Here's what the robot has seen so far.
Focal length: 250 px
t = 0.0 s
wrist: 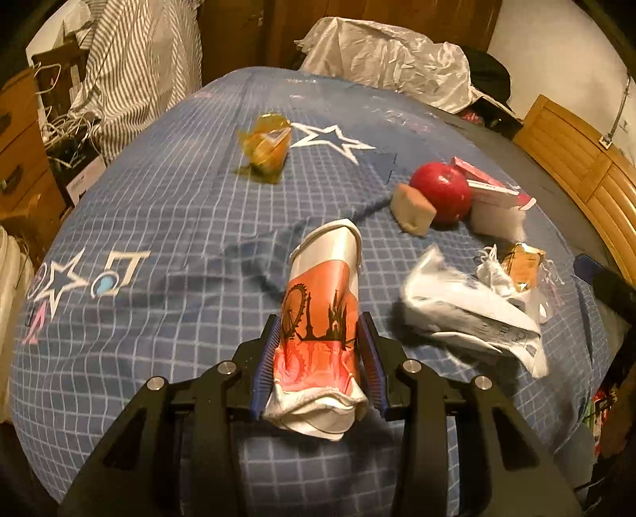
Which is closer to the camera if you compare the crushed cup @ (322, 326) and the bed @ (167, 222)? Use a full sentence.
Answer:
Between the crushed cup @ (322, 326) and the bed @ (167, 222), the one more in the foreground is the crushed cup.
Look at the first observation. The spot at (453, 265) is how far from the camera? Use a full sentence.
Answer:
The distance between the lens and the spot at (453, 265) is 21.0 cm.
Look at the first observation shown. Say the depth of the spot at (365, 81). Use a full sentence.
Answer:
Looking through the camera, the spot at (365, 81) is about 111.2 cm away.
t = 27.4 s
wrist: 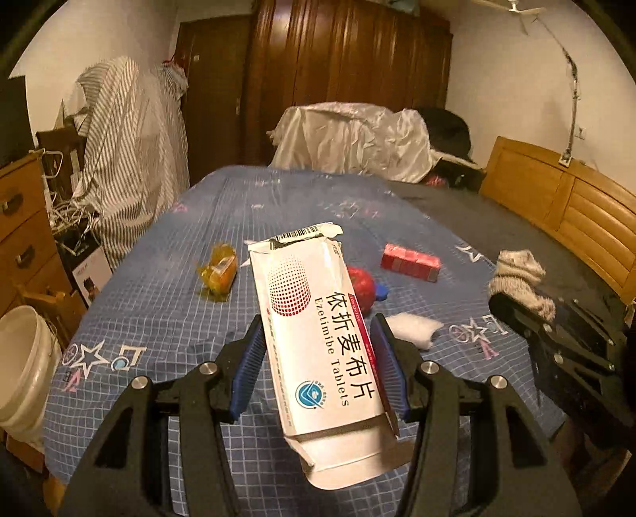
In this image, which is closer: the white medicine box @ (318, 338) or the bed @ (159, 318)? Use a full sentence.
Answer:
Out of the white medicine box @ (318, 338) and the bed @ (159, 318), closest to the camera is the white medicine box.
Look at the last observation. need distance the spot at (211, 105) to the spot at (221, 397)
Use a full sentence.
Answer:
The direct distance between the spot at (211, 105) and the spot at (221, 397) works out to 266.6 cm.
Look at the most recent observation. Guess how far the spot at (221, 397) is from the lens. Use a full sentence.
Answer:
Judging by eye, the spot at (221, 397) is 6.4 cm from the camera.
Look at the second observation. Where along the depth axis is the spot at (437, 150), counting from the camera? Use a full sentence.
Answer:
In camera coordinates, the spot at (437, 150) has a depth of 146.5 cm.
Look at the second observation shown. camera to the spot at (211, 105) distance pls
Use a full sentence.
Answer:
The photo places the spot at (211, 105) at a depth of 188.1 cm.
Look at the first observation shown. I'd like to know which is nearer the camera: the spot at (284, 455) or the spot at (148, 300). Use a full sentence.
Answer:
Depth-wise, of the spot at (284, 455) and the spot at (148, 300), the nearer is the spot at (284, 455).
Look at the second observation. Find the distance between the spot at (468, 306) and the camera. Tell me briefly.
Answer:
The spot at (468, 306) sits 41.1 cm from the camera.
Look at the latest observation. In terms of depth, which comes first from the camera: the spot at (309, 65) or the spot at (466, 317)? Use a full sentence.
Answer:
Looking at the spot at (309, 65) and the spot at (466, 317), the camera sits closer to the spot at (466, 317).
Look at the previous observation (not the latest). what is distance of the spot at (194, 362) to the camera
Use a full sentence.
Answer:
Along the camera's viewing axis, the spot at (194, 362) is 11.0 cm out.
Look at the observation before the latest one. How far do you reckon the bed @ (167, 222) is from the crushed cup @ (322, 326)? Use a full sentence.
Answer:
The bed @ (167, 222) and the crushed cup @ (322, 326) sit about 15.6 cm from each other.
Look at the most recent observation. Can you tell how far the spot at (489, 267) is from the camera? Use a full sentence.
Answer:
The camera sees the spot at (489, 267) at a depth of 56.3 cm.
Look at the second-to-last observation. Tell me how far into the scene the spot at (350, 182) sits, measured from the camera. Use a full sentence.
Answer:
The estimated depth of the spot at (350, 182) from the camera is 26.5 cm.
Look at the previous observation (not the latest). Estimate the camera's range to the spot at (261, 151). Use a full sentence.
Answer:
Relative to the camera, the spot at (261, 151) sits at a depth of 21.8 cm.
